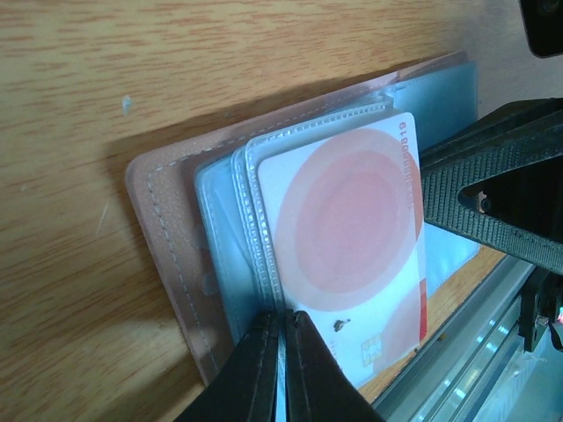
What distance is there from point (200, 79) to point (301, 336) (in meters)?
0.06

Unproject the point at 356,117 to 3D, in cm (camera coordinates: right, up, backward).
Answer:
(2.2, 2.6, -9.6)

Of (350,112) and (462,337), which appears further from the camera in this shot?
(462,337)

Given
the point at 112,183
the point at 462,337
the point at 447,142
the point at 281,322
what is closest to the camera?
the point at 112,183

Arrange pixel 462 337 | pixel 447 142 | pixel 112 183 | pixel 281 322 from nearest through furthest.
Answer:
1. pixel 112 183
2. pixel 281 322
3. pixel 447 142
4. pixel 462 337

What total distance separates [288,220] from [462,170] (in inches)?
2.45

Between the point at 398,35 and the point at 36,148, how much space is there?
119mm

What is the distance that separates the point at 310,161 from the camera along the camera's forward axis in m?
0.09

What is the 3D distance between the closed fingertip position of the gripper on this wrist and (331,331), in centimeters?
1.8

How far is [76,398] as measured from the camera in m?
0.07

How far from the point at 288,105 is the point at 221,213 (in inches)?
1.48

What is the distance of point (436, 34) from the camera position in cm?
14.0

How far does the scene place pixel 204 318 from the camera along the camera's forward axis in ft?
0.29

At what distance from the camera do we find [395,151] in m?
0.10

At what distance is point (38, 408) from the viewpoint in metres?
0.07

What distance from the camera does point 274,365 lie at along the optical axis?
71mm

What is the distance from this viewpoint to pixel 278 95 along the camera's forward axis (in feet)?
0.31

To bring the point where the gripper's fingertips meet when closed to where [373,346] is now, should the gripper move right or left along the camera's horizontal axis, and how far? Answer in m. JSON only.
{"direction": "right", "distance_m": 0.031}

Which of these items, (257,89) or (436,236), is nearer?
(257,89)

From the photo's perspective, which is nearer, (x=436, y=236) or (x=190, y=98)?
(x=190, y=98)

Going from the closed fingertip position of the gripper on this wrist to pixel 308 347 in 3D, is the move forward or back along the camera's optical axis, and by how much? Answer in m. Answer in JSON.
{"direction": "back", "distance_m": 0.026}

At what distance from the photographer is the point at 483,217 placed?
0.368ft

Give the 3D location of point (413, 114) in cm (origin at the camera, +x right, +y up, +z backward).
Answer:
(5.0, 3.5, -12.8)

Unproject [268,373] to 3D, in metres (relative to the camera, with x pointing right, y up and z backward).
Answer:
(-0.002, -0.032, -0.067)

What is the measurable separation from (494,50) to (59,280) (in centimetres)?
21.6

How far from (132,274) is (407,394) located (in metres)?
0.18

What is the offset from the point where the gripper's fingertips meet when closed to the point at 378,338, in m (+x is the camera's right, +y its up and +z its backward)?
(0.033, -0.011, -0.021)
